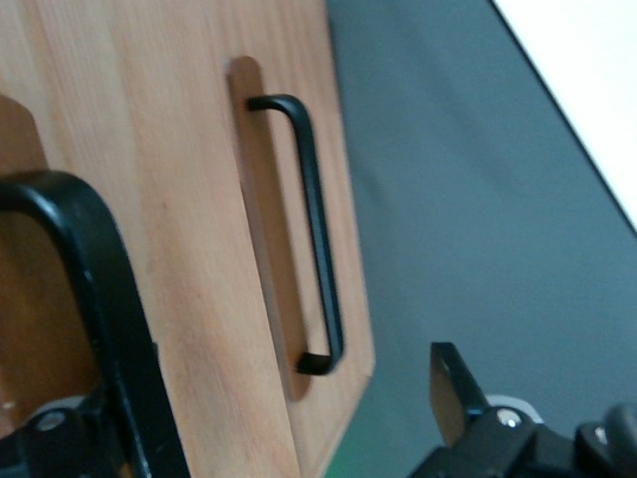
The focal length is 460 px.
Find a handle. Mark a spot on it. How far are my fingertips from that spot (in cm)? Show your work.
Where the fingertips would meet: pixel (291, 351), depth ≈ 15.5 cm
Handle: pixel (78, 222), depth ≈ 10.1 cm
Ahead = object depth - fingertip depth = 10.1 - 15.5 = -5.4 cm
Right of the fingertips ≈ -4.4 cm
Down from the fingertips ≈ -4.7 cm
Total distance = sqrt(ahead^2 + right^2 + down^2) = sqrt((-5.4)^2 + (-4.4)^2 + (-4.7)^2) = 8.4 cm
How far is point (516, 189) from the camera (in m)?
0.325
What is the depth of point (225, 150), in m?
0.204
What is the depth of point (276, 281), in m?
0.240
